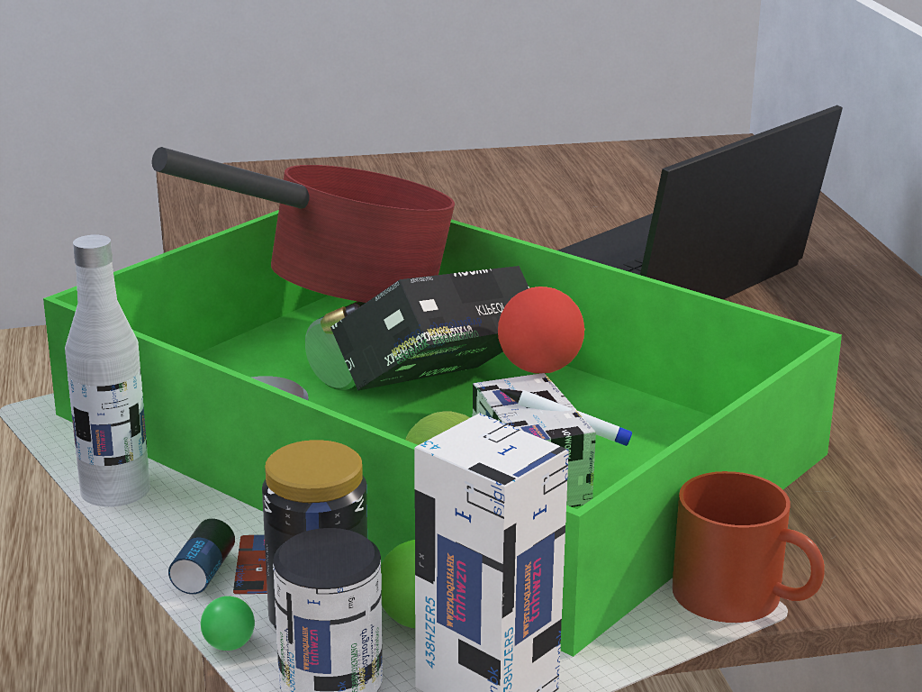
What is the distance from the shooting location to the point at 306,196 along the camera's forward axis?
1.524 metres

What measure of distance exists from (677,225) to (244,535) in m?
0.578

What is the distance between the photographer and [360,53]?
12.555ft

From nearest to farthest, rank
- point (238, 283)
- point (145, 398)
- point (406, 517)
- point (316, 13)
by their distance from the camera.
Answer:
point (406, 517) < point (145, 398) < point (238, 283) < point (316, 13)

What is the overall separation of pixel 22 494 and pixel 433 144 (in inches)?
54.03

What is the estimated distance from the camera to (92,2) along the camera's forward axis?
3.609 metres

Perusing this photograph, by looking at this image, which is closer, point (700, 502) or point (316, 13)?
point (700, 502)

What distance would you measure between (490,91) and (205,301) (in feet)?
7.903

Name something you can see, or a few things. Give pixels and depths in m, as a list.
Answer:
- battery (202, 556): 1.258 m
- can (329, 612): 1.093 m

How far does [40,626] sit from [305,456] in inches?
68.53

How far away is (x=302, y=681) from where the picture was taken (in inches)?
44.18

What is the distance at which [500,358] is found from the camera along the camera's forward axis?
5.408 ft

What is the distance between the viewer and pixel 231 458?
138.1 centimetres

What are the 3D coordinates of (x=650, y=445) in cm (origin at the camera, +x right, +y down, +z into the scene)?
(17.4, 9.1, 148.3)

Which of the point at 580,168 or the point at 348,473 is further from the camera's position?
the point at 580,168

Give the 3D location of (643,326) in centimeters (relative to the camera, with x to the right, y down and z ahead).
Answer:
(17.5, -1.9, 155.5)

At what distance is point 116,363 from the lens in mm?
1331

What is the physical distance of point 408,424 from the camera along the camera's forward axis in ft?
4.973
